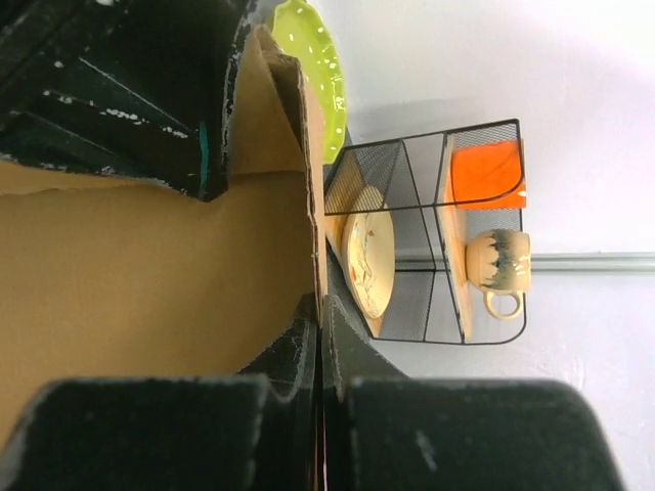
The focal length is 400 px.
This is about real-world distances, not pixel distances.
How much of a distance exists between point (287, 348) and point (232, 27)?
7.7 centimetres

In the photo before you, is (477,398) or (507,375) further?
(507,375)

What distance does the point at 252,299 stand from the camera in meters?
0.161

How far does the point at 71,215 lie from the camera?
163 millimetres

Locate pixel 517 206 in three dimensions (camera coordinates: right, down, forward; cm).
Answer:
(24.2, -5.1, 50.4)

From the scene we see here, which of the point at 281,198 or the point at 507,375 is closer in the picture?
the point at 281,198

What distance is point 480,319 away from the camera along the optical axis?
2.250 feet

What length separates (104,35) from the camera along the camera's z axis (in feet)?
0.292

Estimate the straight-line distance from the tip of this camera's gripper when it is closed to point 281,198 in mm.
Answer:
46

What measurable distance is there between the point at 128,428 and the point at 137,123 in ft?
0.337

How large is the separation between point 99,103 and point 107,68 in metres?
0.011

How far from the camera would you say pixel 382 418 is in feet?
0.104

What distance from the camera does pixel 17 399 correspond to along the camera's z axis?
0.153 metres

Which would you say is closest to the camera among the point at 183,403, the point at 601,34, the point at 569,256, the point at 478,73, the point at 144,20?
the point at 183,403

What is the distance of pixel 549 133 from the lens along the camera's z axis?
22.66 inches

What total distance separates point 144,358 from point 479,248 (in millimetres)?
533

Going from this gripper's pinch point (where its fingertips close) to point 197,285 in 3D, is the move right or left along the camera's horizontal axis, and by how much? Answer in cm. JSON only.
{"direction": "left", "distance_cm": 5.0}

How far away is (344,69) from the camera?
1.987 feet

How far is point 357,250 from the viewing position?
0.594 metres

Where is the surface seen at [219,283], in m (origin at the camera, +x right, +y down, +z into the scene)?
(-0.043, 0.015, 0.161)

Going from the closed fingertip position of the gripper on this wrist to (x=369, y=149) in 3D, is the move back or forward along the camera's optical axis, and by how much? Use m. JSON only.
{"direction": "forward", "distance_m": 0.454}

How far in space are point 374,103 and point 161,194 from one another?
0.530m

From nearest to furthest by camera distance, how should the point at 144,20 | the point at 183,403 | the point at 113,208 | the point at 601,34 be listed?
the point at 183,403 < the point at 144,20 < the point at 113,208 < the point at 601,34

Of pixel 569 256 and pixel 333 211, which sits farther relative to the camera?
pixel 569 256

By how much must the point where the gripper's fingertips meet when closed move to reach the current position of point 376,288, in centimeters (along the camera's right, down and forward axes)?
(8.3, 4.8, 49.9)

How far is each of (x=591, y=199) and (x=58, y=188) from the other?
70.7 cm

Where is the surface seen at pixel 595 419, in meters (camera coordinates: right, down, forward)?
(0.022, 0.014, 0.033)
